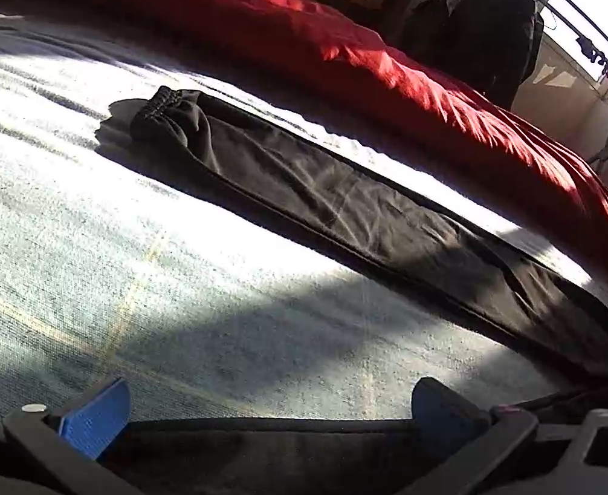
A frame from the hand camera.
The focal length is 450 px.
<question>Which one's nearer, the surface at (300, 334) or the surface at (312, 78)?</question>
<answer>surface at (300, 334)</answer>
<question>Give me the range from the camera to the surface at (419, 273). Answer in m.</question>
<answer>0.43</answer>
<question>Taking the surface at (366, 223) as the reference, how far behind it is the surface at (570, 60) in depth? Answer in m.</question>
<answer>1.82</answer>
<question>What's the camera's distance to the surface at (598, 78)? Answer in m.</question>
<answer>2.32</answer>
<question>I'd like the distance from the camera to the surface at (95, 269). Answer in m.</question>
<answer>0.24</answer>
